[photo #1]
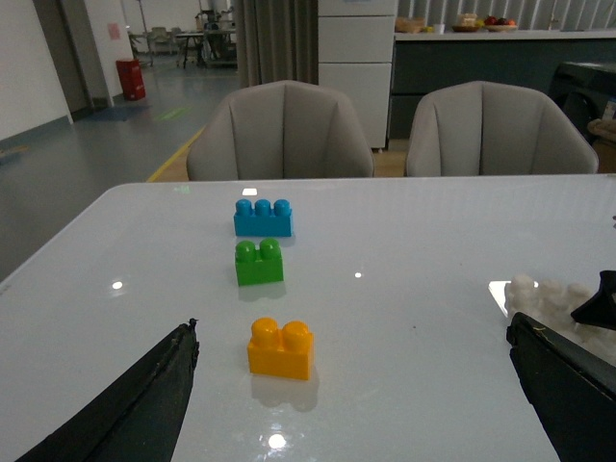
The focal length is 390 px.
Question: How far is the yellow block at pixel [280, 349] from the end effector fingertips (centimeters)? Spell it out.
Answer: thirty centimetres

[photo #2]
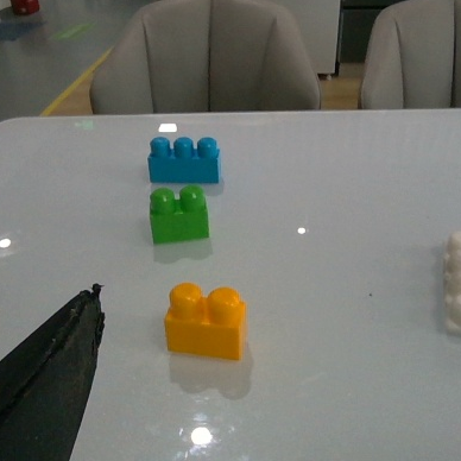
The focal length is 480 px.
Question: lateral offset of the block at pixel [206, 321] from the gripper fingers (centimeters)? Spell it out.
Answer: four centimetres to the left

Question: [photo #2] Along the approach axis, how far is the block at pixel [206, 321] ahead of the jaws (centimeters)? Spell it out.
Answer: twenty centimetres

